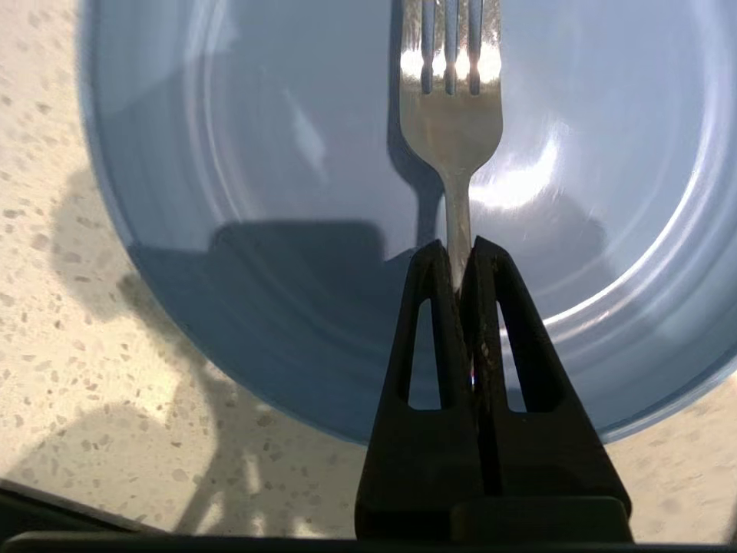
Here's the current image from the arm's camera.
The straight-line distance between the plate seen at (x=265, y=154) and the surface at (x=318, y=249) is 3.1 centimeters.
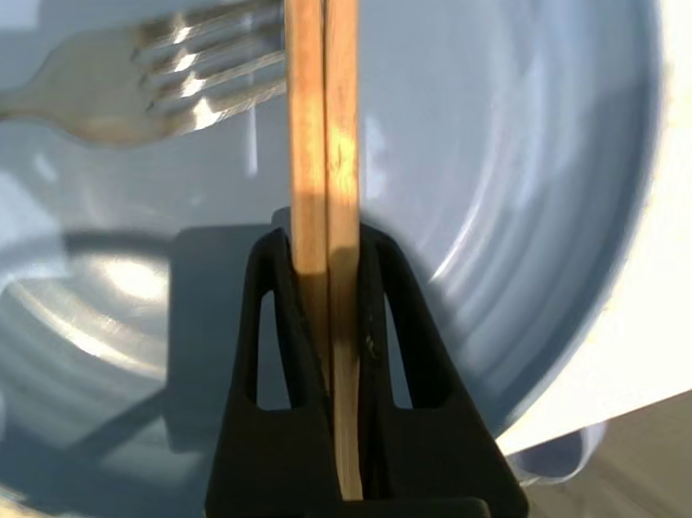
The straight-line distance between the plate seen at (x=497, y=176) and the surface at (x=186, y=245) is 8.9 centimeters.
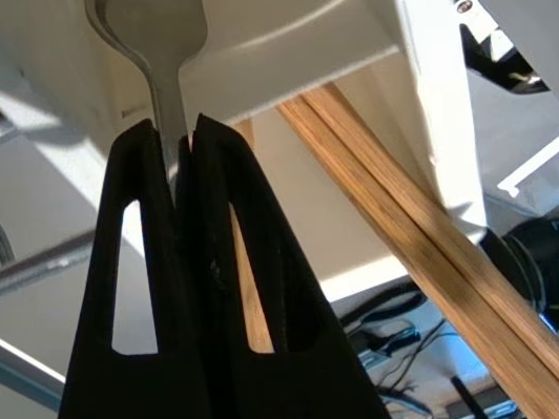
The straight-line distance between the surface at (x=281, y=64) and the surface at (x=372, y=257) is 7.0 centimeters.
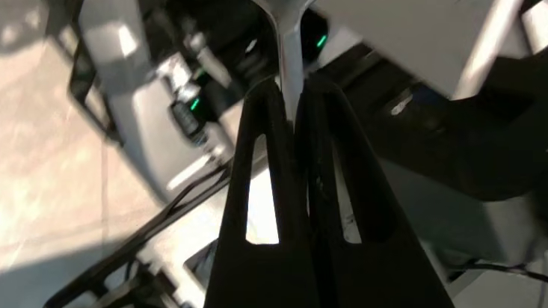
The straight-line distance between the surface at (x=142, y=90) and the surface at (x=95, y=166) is 39.2 centimeters.
